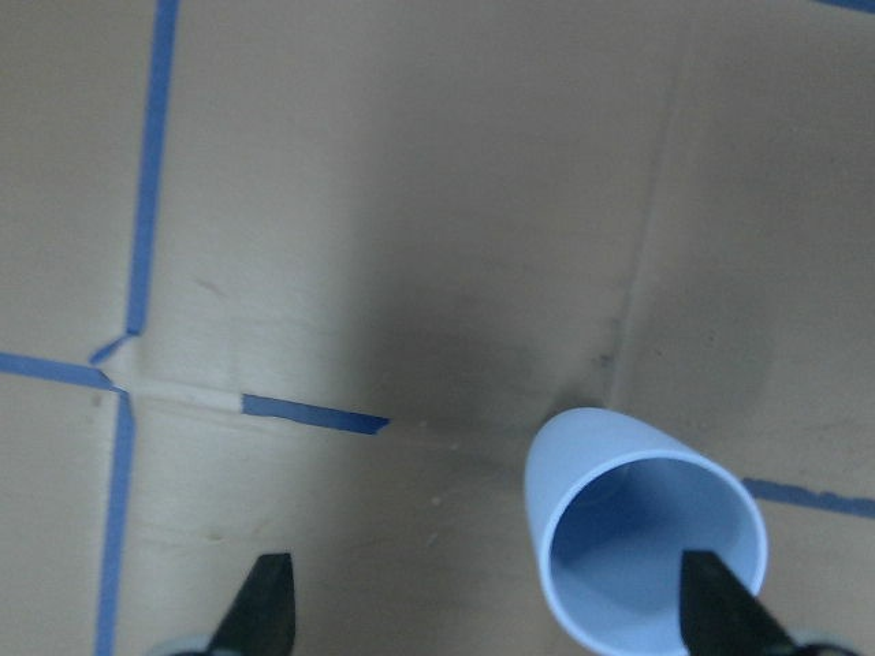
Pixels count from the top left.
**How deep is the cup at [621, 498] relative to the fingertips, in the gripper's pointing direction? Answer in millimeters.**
153 millimeters

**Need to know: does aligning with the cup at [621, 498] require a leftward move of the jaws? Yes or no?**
no

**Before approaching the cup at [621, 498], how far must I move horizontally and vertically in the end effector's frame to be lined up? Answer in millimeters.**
right: 78 millimeters and down: 43 millimeters

